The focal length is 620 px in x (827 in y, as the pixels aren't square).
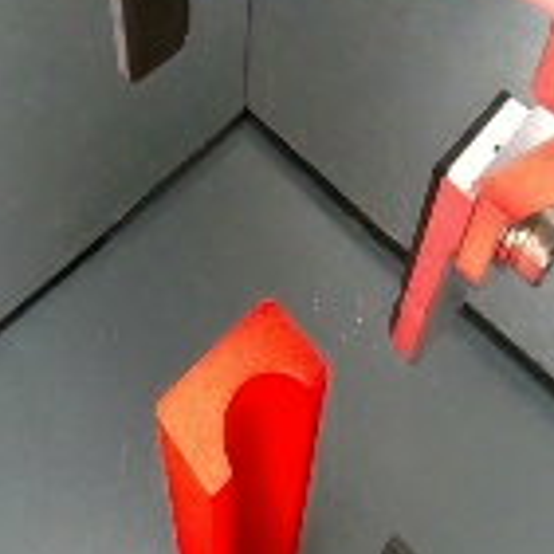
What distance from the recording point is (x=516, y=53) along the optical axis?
1.104 ft

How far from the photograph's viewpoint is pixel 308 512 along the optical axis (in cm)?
29.2

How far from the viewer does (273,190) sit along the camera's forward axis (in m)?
0.389

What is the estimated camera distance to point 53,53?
13.22 inches

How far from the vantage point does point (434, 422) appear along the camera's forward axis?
319 millimetres

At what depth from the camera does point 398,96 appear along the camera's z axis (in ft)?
1.194

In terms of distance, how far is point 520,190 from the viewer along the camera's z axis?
0.362 feet

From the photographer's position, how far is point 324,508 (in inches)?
11.56

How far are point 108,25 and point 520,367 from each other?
0.890ft

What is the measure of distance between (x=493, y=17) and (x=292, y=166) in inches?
5.20

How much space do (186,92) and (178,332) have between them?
0.120m

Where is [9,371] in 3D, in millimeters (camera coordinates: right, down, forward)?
(-142, 38, 317)

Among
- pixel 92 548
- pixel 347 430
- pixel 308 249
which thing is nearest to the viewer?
pixel 92 548

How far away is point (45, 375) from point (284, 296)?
13.5 centimetres

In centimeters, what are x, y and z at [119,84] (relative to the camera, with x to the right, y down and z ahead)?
(-9.3, -8.5, 35.9)

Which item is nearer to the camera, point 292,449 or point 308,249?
point 292,449

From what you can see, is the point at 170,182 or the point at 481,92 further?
the point at 170,182

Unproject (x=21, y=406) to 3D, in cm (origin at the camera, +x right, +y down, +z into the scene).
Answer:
(-13.2, 5.0, 30.8)

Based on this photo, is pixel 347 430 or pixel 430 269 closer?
pixel 430 269

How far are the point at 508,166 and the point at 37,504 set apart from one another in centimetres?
25.2

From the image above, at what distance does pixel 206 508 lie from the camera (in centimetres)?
16.5

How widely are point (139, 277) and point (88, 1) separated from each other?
0.400ft

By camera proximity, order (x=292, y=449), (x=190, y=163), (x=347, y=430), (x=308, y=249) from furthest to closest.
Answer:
1. (x=190, y=163)
2. (x=308, y=249)
3. (x=347, y=430)
4. (x=292, y=449)
